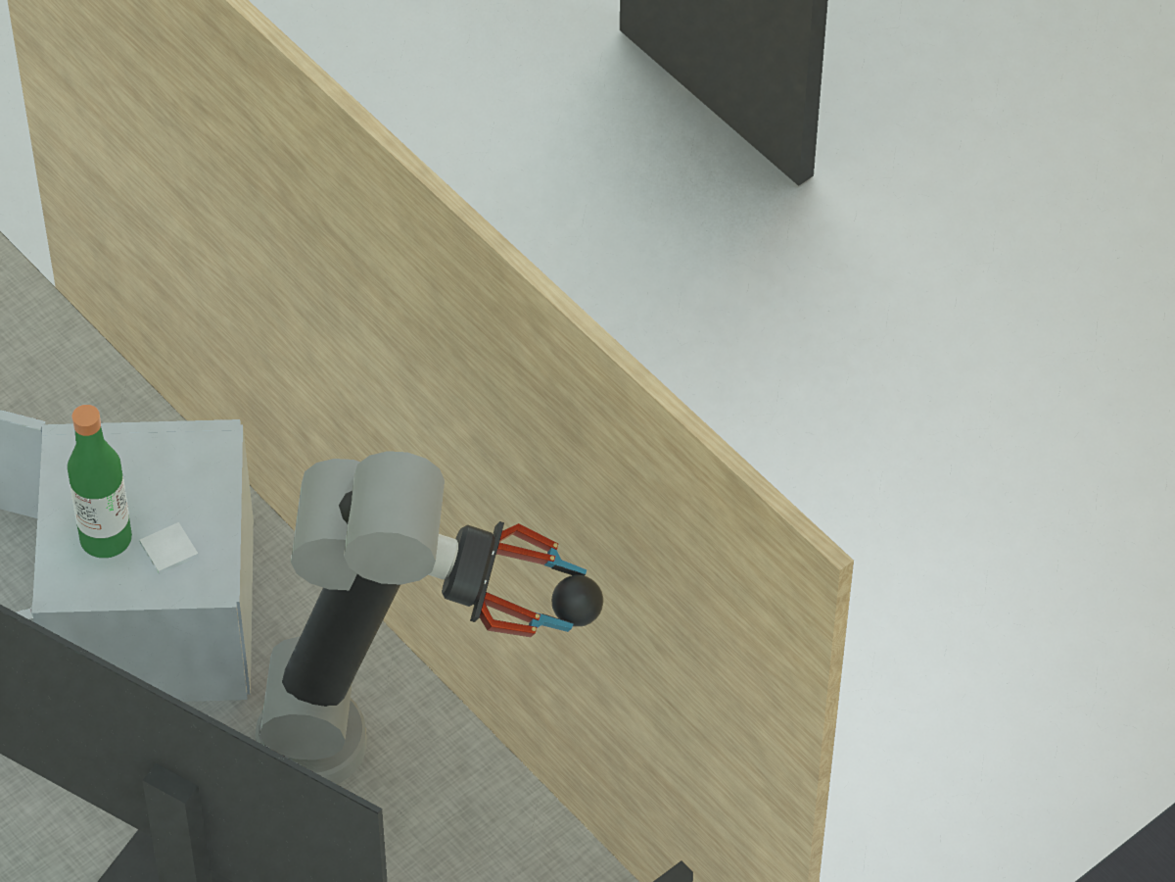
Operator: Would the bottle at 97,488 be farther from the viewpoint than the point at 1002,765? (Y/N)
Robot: N
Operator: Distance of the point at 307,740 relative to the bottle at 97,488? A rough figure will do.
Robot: 0.4 metres
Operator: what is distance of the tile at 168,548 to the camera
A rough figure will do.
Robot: 4.4 metres
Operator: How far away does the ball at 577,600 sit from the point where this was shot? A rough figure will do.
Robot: 4.2 metres
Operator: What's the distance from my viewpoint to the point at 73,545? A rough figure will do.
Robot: 4.4 metres
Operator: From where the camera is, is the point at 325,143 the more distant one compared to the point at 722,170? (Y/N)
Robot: N
